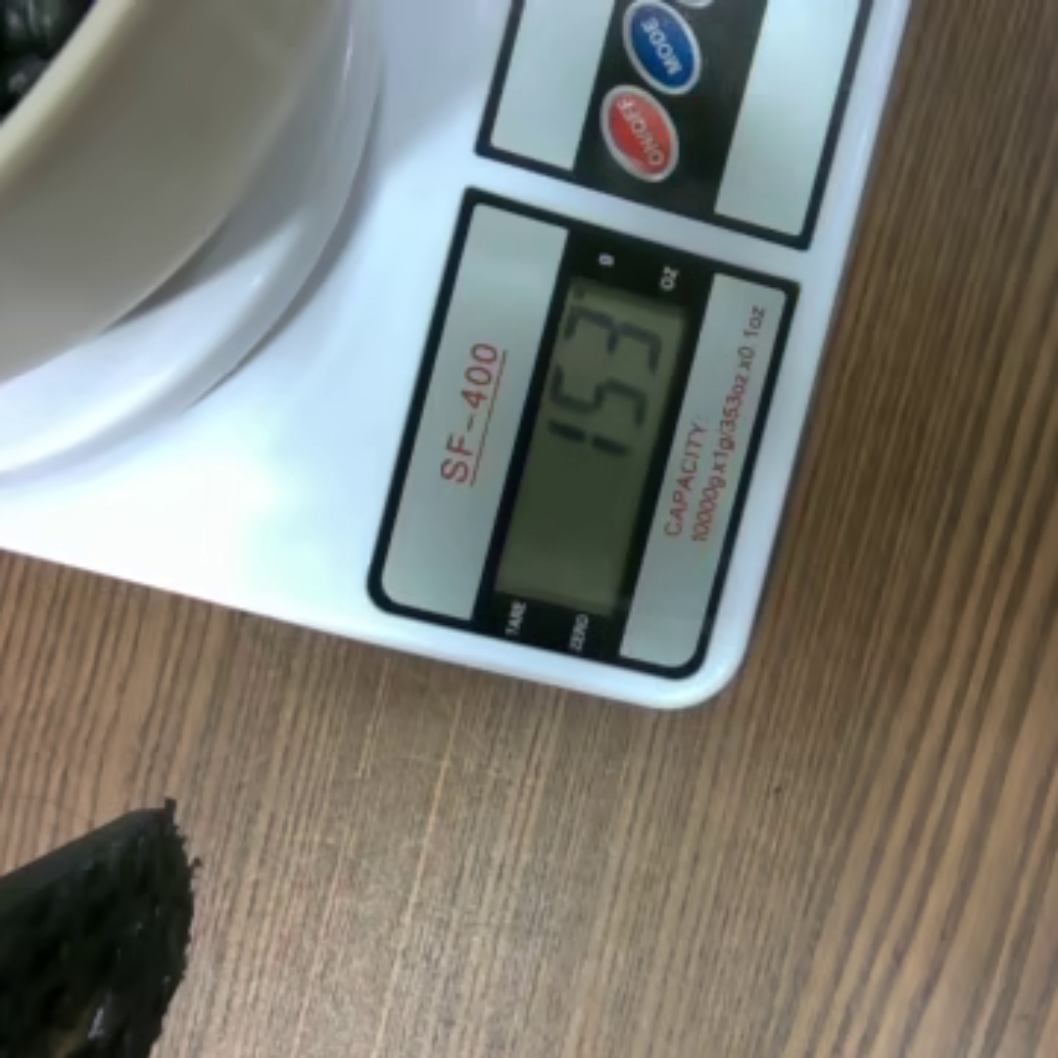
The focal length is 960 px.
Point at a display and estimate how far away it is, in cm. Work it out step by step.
Pixel: (577, 524)
Edges: (557, 603), (633, 295)
Span in the image = √((633 - 557)² + (603 - 295)²) = 317 px
Actual span ≈ 5.1 cm
Distance = focal length × actual span / span in the image = 960 × 5.1 / 317 = 15.4 cm
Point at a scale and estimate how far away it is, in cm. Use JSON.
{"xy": [427, 436], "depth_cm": 15.1}
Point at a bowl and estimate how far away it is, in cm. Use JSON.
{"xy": [80, 207], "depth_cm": 8.0}
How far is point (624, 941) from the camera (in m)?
0.176
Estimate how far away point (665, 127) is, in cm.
15.2
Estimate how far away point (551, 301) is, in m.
0.152
